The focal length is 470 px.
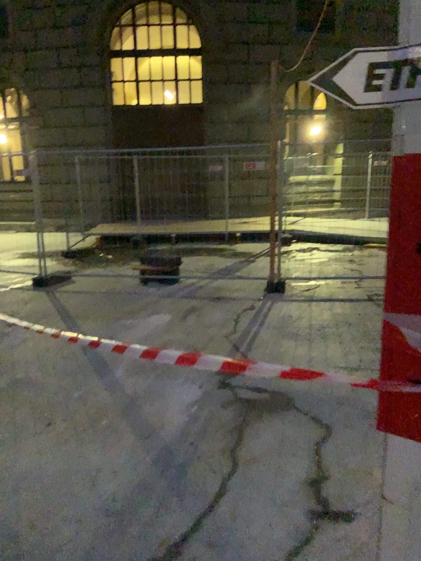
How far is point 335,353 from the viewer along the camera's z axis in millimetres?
4141

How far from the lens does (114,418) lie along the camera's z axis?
3025mm

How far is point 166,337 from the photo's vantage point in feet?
15.0

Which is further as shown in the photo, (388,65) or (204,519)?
(204,519)

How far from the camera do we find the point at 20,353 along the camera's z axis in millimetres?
4305

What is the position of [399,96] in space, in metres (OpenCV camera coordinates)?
(0.30, -0.28, 0.74)

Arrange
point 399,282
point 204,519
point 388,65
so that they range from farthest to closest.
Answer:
point 204,519
point 399,282
point 388,65

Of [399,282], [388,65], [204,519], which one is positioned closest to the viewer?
[388,65]

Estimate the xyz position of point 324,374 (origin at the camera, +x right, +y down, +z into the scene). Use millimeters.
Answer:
(890, 778, 3611)

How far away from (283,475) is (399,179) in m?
2.03

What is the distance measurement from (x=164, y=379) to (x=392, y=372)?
298 centimetres

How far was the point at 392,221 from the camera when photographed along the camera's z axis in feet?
2.62

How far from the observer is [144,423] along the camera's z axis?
296 centimetres

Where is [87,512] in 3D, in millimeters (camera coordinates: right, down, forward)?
(-559, 1095, 2141)

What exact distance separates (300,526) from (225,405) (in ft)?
3.91

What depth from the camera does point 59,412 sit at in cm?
312

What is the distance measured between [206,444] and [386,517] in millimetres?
1893

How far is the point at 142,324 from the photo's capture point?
4902mm

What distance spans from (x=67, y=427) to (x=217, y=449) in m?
0.97

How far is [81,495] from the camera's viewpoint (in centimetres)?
226

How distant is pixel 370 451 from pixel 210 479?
33.9 inches
